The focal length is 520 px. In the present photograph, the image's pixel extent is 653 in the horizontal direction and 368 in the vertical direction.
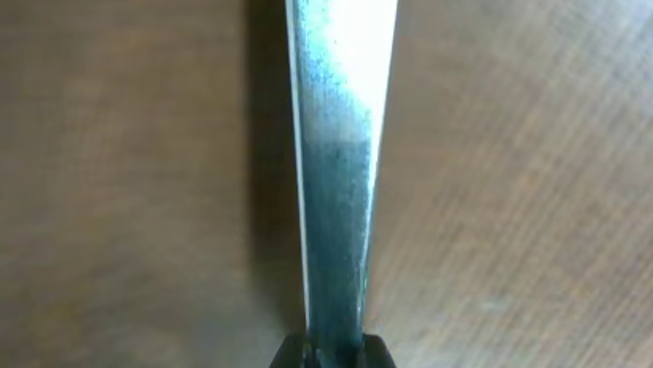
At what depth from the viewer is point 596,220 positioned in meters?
0.093

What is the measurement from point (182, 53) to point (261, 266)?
0.040 meters

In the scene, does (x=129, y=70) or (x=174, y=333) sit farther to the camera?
(x=174, y=333)

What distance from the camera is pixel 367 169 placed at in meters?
0.083

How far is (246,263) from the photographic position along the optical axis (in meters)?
0.095

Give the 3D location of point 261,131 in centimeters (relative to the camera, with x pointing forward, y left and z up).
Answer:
(8.5, 1.1, 0.9)

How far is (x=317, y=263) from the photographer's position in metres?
0.089

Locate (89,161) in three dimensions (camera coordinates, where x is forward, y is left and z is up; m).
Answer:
(0.086, 0.039, 0.004)

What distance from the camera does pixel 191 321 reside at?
10.0 cm

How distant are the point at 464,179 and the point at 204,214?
0.149 feet

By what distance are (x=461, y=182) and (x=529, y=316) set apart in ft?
0.109

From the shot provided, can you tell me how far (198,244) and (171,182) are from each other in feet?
0.042

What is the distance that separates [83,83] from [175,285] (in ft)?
0.129

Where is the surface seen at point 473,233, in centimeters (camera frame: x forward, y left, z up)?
(9.3, -2.7, -0.9)

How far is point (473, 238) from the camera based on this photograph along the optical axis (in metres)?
0.094

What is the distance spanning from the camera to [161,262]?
9.4 cm

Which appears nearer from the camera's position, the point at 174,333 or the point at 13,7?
the point at 13,7

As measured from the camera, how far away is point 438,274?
0.097 metres

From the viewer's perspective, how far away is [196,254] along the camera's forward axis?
0.094 metres

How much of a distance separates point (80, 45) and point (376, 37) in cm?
4.5
